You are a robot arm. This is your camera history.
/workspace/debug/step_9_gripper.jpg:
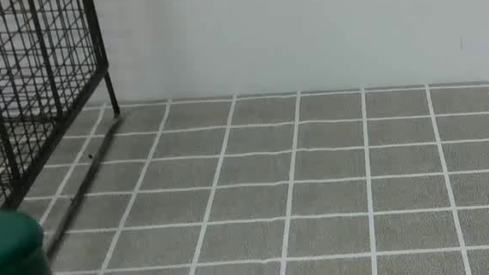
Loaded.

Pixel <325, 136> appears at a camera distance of 516 millimetres.
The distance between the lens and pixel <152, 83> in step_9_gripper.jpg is 593 millimetres.
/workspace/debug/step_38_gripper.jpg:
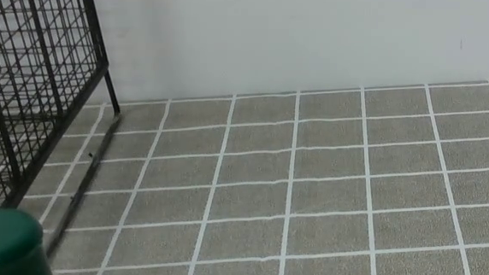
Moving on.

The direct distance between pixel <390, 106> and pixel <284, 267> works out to 188 millimetres.
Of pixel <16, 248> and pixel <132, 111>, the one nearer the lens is pixel <16, 248>.
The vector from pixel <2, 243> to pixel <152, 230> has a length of 180 millimetres.
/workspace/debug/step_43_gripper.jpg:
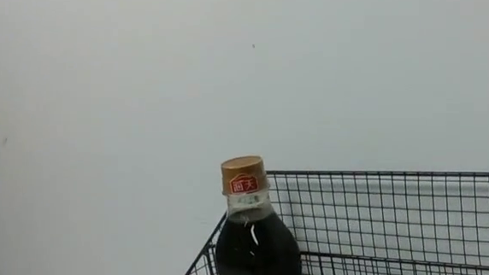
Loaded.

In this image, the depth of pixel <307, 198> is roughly 665 millimetres.
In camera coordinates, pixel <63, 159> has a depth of 841 millimetres.
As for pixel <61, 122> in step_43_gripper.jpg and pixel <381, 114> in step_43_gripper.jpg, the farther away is pixel <61, 122> in step_43_gripper.jpg.
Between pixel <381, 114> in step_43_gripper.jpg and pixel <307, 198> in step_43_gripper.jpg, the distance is 110 millimetres.
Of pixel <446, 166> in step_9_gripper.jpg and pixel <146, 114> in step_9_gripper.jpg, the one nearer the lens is pixel <446, 166> in step_9_gripper.jpg.
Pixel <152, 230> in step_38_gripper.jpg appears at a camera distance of 448 millimetres.
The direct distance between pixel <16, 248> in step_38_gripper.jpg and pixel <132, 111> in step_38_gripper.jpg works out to 329 millimetres.
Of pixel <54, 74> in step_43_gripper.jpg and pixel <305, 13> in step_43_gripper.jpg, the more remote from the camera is pixel <54, 74> in step_43_gripper.jpg.
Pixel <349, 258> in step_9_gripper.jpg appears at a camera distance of 393 millimetres.
